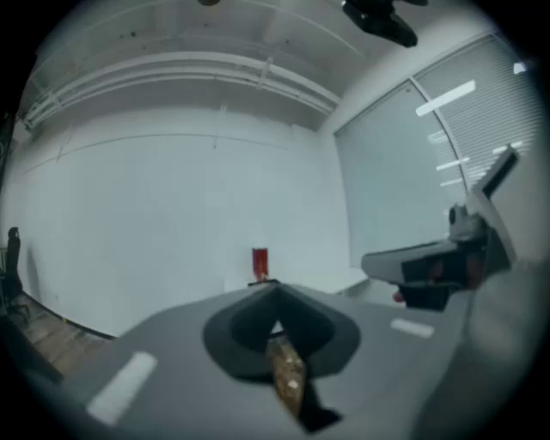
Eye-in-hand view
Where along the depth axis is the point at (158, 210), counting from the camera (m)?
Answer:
about 0.88 m
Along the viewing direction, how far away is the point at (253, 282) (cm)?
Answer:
about 96 cm
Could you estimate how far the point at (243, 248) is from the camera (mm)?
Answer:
about 1112 mm
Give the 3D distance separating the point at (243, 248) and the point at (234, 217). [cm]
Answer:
about 29 cm
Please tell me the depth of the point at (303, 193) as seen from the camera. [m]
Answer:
about 1.44 m
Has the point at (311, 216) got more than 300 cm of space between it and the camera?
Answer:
no
